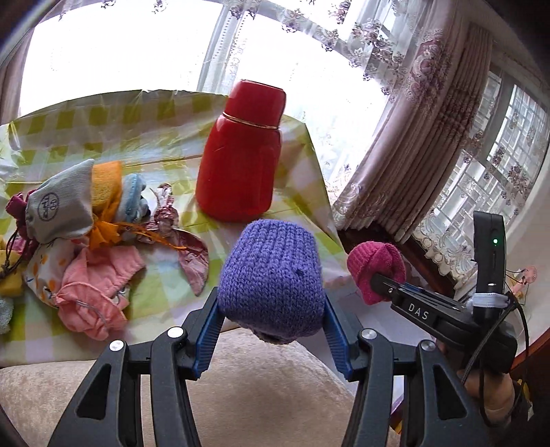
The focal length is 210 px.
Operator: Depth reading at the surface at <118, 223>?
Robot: 22.3 centimetres
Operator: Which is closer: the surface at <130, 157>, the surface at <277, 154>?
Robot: the surface at <277, 154>
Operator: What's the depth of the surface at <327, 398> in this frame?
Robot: 14.5 centimetres
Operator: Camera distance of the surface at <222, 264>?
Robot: 28.8 centimetres
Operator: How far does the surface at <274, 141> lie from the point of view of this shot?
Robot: 29.4 centimetres
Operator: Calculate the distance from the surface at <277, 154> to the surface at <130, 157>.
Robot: 38.3 centimetres
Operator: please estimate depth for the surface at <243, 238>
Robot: 11.7 centimetres
